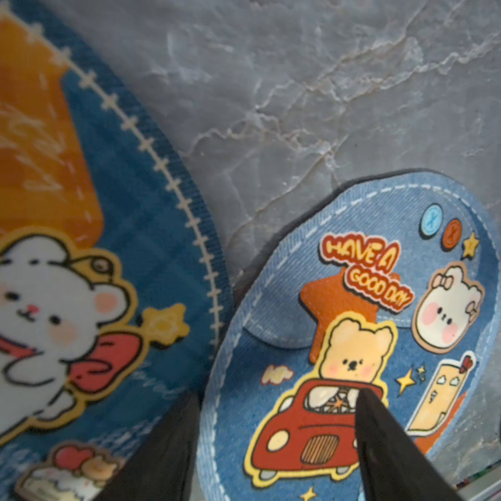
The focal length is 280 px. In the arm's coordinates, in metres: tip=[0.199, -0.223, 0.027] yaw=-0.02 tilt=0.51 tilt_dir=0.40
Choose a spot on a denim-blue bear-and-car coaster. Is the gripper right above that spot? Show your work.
Denim-blue bear-and-car coaster: at (365, 329)
Where the gripper would land: (255, 383)
Gap right in the picture ~ 0.051 m
Gap up in the picture ~ 0.009 m
Picture right, in the arm's axes = (cos(yaw), sin(yaw)) = (cos(-0.02), sin(-0.02)) = (1.000, -0.020)
Picture up, in the arm's axes = (-sin(yaw), cos(yaw)) = (0.020, 1.000)
Move = gap right * picture right + gap up * picture up = 0.051 * (1.000, -0.020) + 0.009 * (0.020, 1.000) = (0.051, 0.008) m
Goal = tip + move = (0.199, -0.223) + (0.051, 0.008) = (0.250, -0.215) m
Distance to move = sqrt(0.051**2 + 0.008**2) = 0.052 m
Lined up (within 0.02 m)? 0.052 >= 0.02, so no
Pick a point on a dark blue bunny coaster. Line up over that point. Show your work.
Dark blue bunny coaster: at (10, 303)
Where the gripper would land: (255, 383)
Gap right in the picture ~ -0.063 m
Gap up in the picture ~ 0.043 m
Picture right, in the arm's axes = (cos(yaw), sin(yaw)) = (cos(-0.02), sin(-0.02)) = (1.000, -0.020)
Picture up, in the arm's axes = (-sin(yaw), cos(yaw)) = (0.020, 1.000)
Move = gap right * picture right + gap up * picture up = -0.063 * (1.000, -0.020) + 0.043 * (0.020, 1.000) = (-0.062, 0.044) m
Goal = tip + move = (0.199, -0.223) + (-0.062, 0.044) = (0.137, -0.179) m
Distance to move = sqrt((-0.062)**2 + 0.044**2) = 0.076 m
Lined up to begin with (within 0.02 m)? 0.076 >= 0.02, so no
